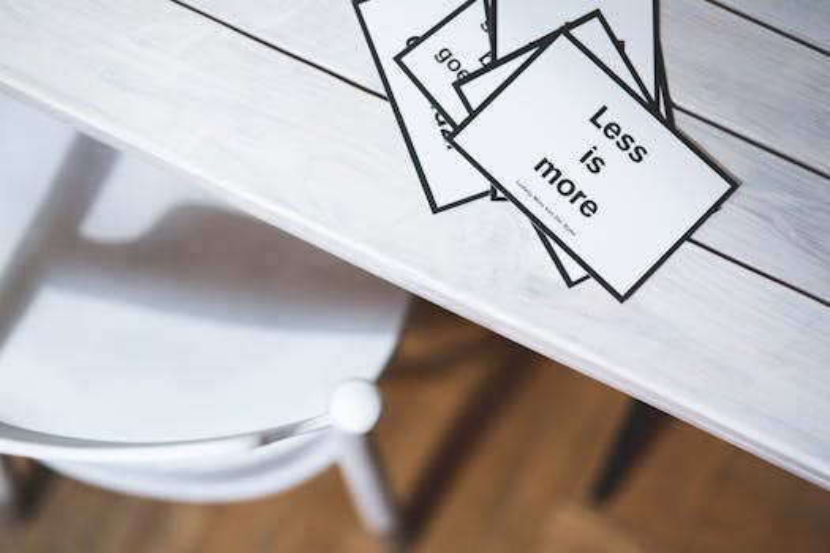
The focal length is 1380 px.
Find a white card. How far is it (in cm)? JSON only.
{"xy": [593, 165], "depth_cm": 82.3}
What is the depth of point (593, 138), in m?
0.83
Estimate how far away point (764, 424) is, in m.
0.78
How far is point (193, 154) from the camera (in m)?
0.81
